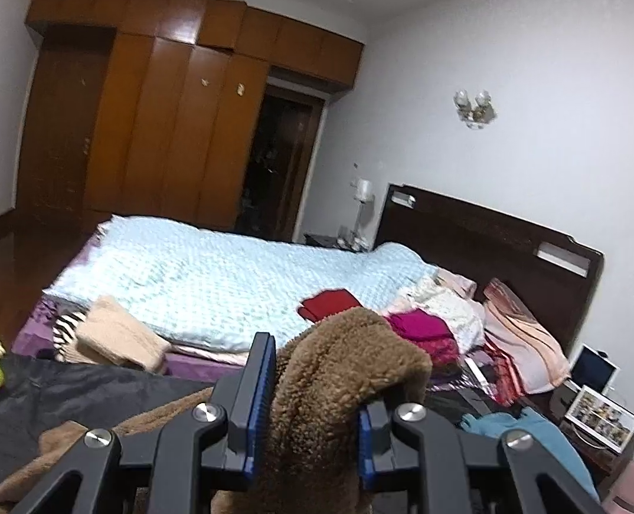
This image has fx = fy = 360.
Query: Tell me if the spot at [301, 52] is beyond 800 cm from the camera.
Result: no
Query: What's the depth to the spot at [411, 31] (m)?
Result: That's 2.681 m.
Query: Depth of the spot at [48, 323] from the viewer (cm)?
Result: Maybe 91.7 cm.
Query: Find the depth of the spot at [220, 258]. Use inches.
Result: It's roughly 69.2 in from the lens.
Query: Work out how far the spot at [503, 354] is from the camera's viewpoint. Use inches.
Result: Approximately 55.7 in.
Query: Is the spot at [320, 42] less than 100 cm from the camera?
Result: no
